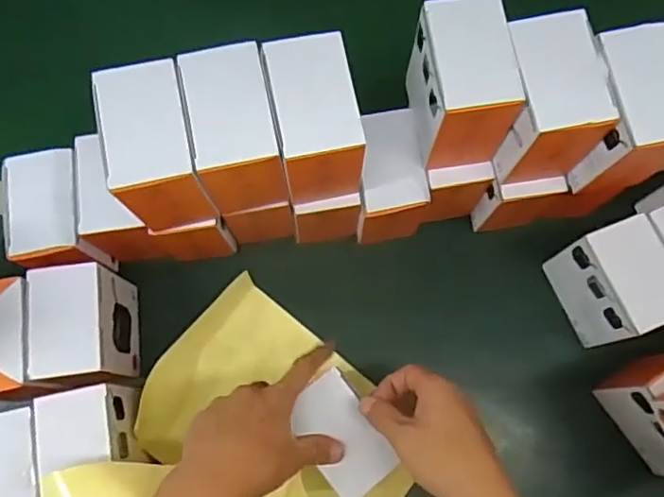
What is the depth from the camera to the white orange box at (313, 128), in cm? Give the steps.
Opposite edges: (302, 35), (334, 197)
Real size across the line of sight ≈ 13.8 cm
Size in the image = √((334 − 302)² + (197 − 35)²) = 165 px
Focal length ≈ 600 px
Depth = focal length × real size ÷ size in the image = 600 × 13.8 ÷ 165 = 50.2 cm
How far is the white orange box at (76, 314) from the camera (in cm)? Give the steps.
Opposite edges: (84, 263), (84, 374)
Real size across the line of sight ≈ 10.7 cm
Size in the image = 374 − 263 = 111 px
Depth = focal length × real size ÷ size in the image = 600 × 10.7 ÷ 111 = 57.8 cm
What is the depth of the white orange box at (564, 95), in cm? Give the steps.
Opposite edges: (556, 13), (556, 176)
Real size across the line of sight ≈ 13.9 cm
Size in the image = 176 − 13 = 163 px
Depth = focal length × real size ÷ size in the image = 600 × 13.9 ÷ 163 = 51.2 cm
